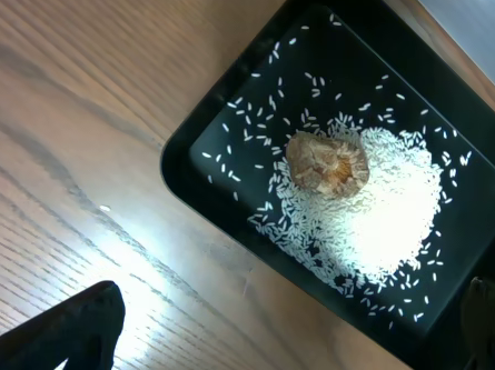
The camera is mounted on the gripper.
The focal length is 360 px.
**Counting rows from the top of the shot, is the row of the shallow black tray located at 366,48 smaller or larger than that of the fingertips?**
smaller

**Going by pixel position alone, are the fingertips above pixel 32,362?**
yes

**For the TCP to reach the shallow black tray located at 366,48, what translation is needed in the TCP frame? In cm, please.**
5.7 centimetres right, 3.4 centimetres up, 22.5 centimetres forward

